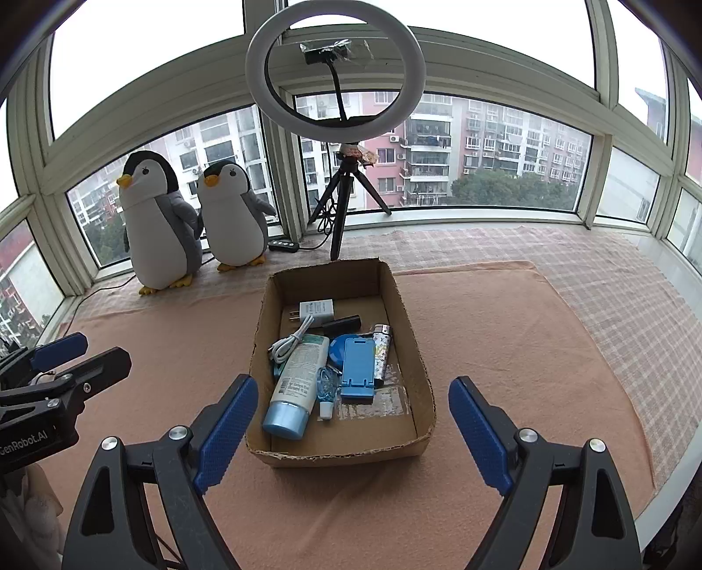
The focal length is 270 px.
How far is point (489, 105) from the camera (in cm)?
46.1
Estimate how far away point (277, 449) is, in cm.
26.8
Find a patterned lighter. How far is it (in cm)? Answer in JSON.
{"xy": [381, 349], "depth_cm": 35.4}
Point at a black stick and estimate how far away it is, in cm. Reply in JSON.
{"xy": [345, 325], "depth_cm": 38.5}
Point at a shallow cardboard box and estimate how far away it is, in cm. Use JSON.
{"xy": [405, 326], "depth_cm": 32.5}
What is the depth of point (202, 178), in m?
0.39
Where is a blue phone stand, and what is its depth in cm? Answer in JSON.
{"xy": [358, 368], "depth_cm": 33.1}
